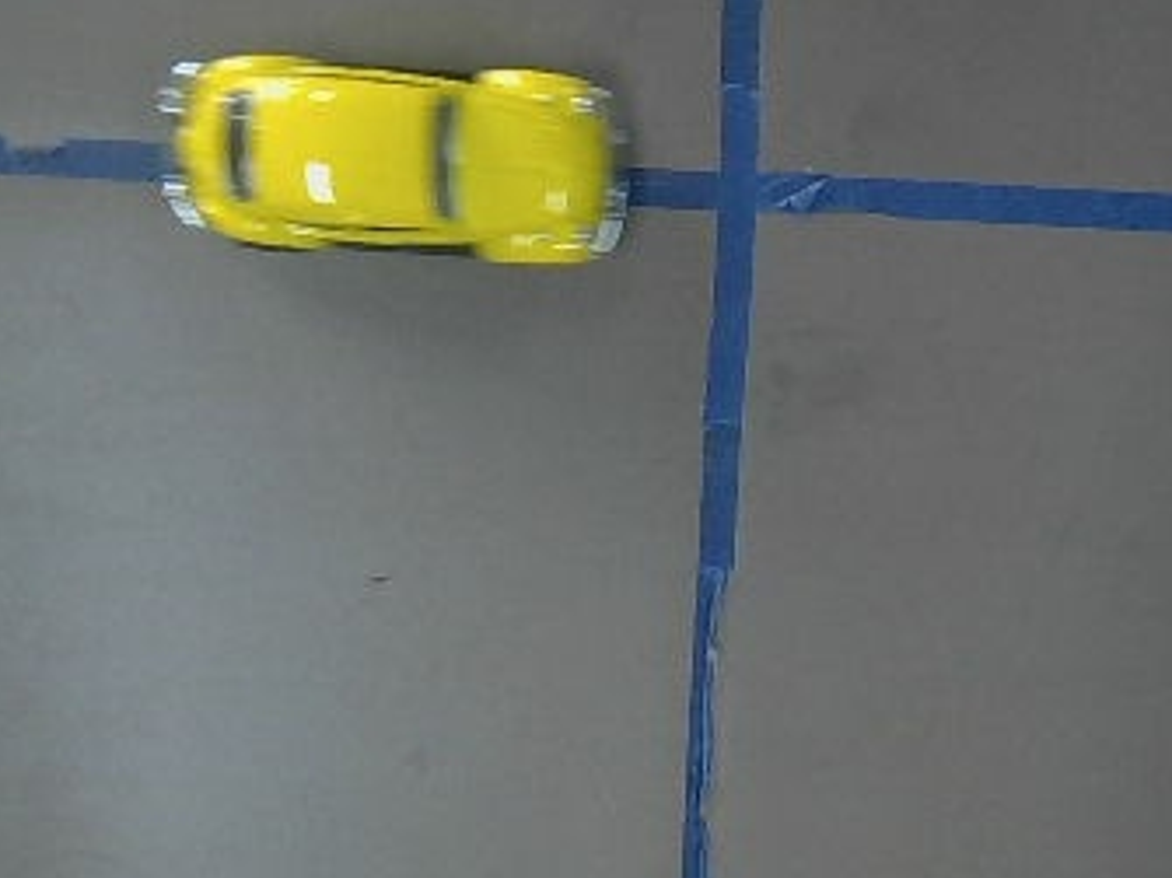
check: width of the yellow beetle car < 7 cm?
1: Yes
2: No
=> 1
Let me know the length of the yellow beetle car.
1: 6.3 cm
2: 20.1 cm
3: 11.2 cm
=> 3
